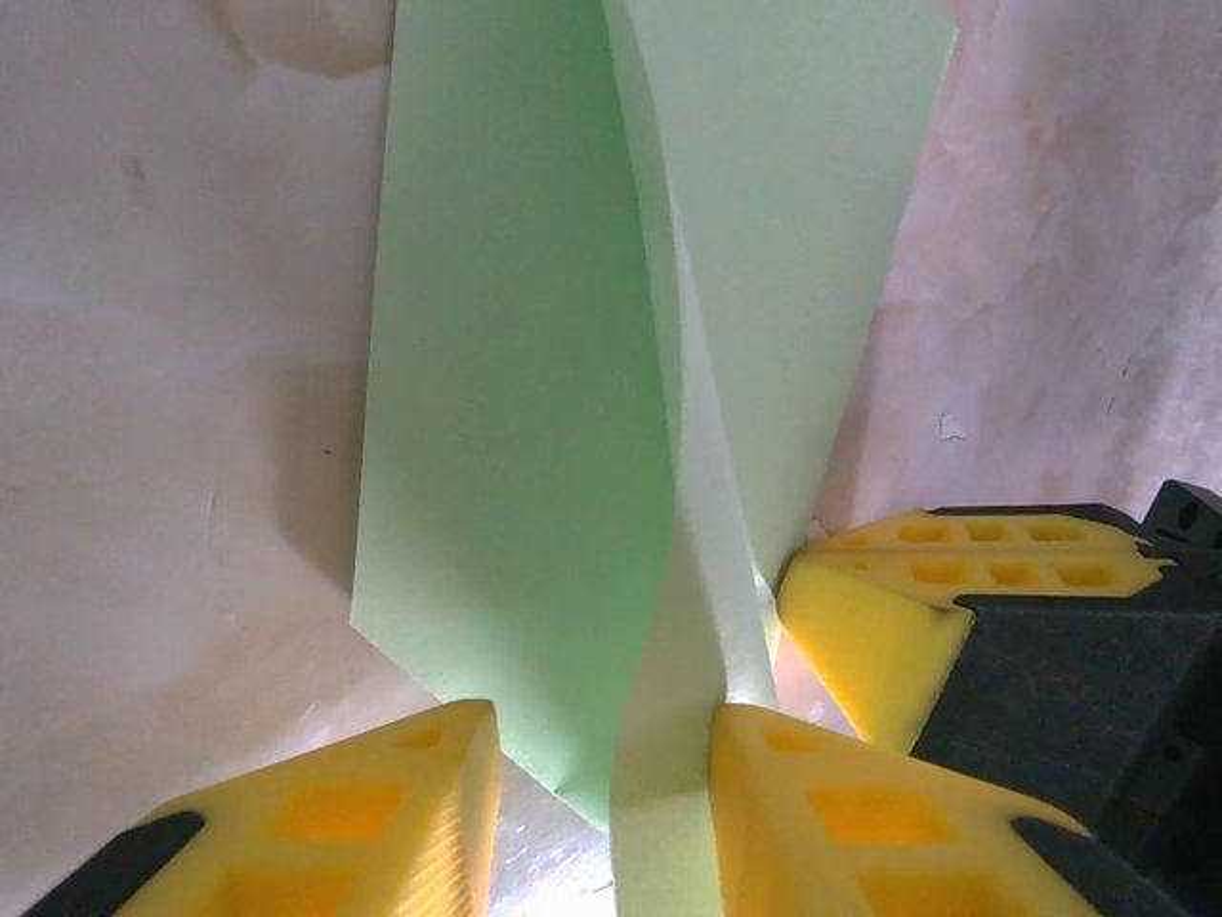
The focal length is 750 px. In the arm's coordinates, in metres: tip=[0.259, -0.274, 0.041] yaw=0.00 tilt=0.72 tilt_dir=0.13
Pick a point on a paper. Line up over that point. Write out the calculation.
Paper: at (506, 383)
Spot straight below the gripper: (604, 739)
Error right in the image ~ 0.005 m (measured parallel to the ground, though from here the point appears left of the landing spot)
Error up in the image ~ 0.040 m
Image right, in the arm's axes = (cos(yaw), sin(yaw)) = (cos(0.00), sin(0.00)) = (1.000, 0.000)
Image up, in the arm's axes = (-sin(yaw), cos(yaw)) = (0.000, 1.000)
Move = error right * image right + error up * image up = 0.005 * (1.000, 0.000) + 0.040 * (0.000, 1.000) = (0.005, 0.040) m
Goal = tip + move = (0.259, -0.274) + (0.005, 0.040) = (0.264, -0.234) m
Distance to move = sqrt(0.005**2 + 0.040**2) = 0.040 m
Lined up before the move (within 0.02 m)? 0.040 >= 0.02, so no
